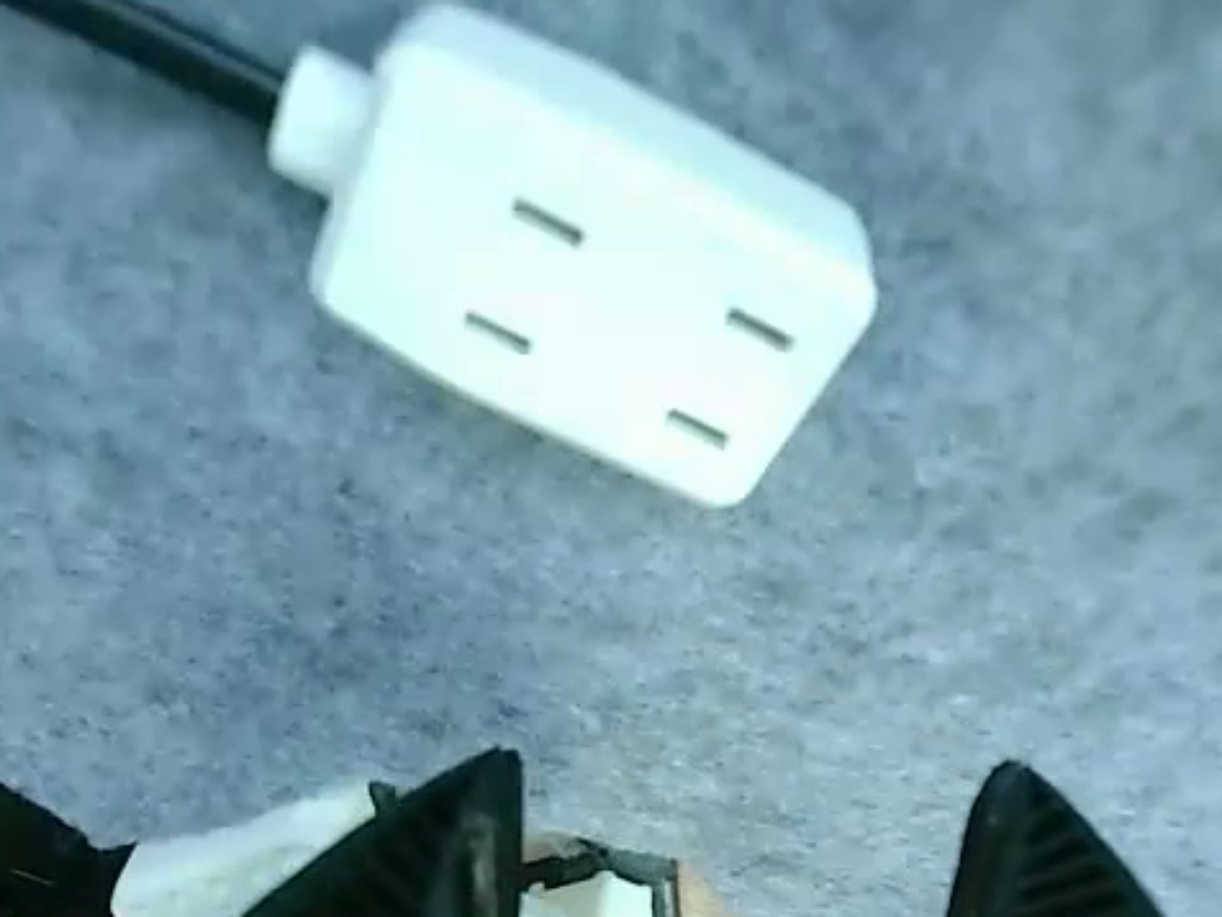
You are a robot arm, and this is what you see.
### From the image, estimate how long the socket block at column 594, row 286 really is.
Maybe 5.5 cm.

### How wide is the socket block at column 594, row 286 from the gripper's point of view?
roughly 3.2 cm

